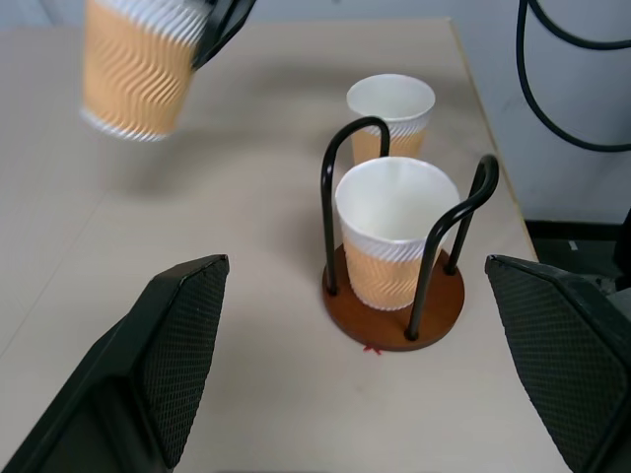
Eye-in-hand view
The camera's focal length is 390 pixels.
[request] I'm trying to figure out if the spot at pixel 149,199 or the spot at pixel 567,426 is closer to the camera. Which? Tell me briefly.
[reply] the spot at pixel 567,426
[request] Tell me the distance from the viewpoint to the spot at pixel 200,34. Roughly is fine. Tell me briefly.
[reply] Somewhere near 9 inches.
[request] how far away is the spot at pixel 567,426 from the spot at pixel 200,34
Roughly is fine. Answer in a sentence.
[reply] The distance is about 10 inches.
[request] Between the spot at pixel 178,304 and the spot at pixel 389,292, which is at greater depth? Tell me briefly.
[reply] Farther: the spot at pixel 389,292
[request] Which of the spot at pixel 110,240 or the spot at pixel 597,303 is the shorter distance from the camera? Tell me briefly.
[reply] The spot at pixel 597,303, by the look of it.
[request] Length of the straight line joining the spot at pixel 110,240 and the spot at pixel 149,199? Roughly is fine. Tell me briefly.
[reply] approx 2 inches
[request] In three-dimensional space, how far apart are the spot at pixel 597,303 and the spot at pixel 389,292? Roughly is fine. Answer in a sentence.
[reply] I'd say 7 inches.
